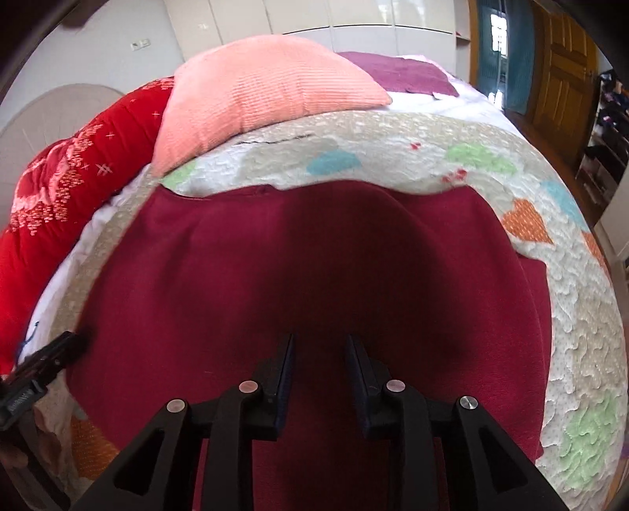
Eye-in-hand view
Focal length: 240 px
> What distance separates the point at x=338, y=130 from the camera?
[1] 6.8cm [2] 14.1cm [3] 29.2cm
3
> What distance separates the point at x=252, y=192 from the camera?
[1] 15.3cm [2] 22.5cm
2
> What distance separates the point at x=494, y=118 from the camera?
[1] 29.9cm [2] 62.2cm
1
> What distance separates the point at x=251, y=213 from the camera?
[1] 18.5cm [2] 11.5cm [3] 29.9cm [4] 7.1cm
1
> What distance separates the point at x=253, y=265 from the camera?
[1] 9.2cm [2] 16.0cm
2
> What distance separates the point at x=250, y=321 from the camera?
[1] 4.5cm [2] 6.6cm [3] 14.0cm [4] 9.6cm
3
